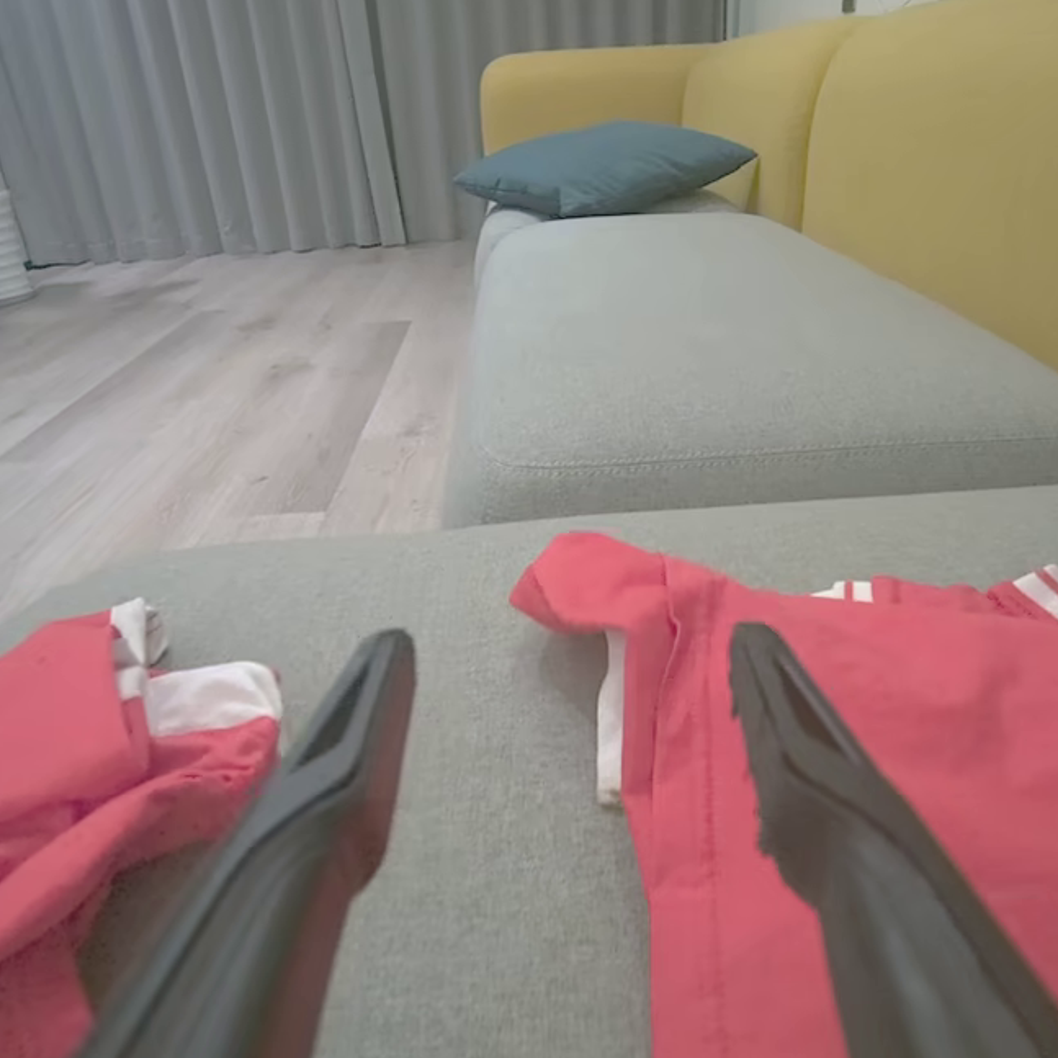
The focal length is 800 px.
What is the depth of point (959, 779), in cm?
22.2
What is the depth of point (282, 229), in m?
3.49
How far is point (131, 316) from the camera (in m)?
2.58
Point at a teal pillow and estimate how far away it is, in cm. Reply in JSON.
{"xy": [609, 167], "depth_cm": 156.5}
